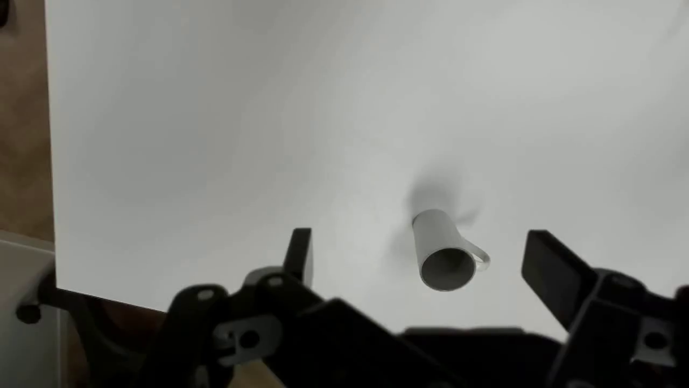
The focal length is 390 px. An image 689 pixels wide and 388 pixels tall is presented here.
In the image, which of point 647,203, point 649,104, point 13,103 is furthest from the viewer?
point 13,103

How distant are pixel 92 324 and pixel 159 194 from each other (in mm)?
1308

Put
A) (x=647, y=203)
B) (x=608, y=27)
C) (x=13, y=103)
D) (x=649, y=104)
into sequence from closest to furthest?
(x=608, y=27), (x=649, y=104), (x=647, y=203), (x=13, y=103)

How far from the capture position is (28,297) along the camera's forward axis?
1689 mm

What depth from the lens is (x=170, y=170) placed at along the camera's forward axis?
0.662 meters

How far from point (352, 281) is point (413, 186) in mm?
231

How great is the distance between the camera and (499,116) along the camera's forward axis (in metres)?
0.612

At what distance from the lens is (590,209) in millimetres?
690

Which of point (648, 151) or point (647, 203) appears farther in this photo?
point (647, 203)

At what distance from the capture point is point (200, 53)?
573 millimetres

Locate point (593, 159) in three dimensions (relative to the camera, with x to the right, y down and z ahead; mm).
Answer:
(404, -59, 646)

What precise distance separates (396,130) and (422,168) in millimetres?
82

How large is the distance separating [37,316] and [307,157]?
5.850 feet

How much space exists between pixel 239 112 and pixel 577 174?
561 mm

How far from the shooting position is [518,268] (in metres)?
0.753

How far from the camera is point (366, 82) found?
23.23 inches

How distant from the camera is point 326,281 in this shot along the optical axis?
771mm

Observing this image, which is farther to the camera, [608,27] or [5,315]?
[5,315]

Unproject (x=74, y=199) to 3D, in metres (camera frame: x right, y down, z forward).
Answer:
(-0.477, 0.007, 0.692)

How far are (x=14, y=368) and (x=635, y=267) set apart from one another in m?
2.270

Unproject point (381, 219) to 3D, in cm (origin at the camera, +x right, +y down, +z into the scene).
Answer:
(6.2, 4.2, 70.3)

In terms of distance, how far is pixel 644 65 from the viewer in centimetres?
57.6

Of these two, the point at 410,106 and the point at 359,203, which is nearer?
the point at 410,106
